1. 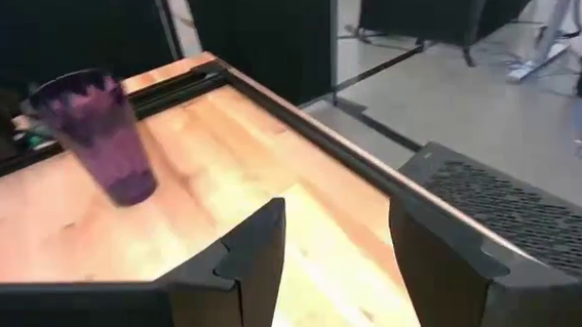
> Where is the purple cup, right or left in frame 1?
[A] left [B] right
[A] left
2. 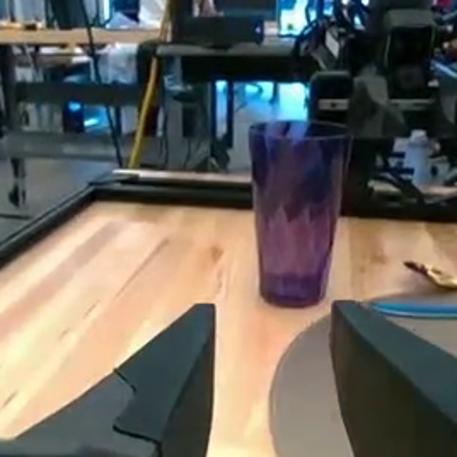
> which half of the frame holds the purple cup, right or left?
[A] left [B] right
[B] right
